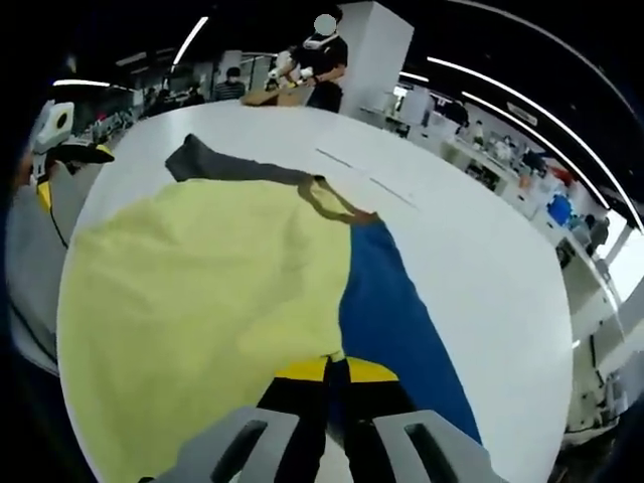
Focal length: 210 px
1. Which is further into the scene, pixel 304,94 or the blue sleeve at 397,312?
pixel 304,94
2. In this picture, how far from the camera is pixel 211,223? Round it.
approximately 20 centimeters
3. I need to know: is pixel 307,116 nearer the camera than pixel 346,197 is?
no
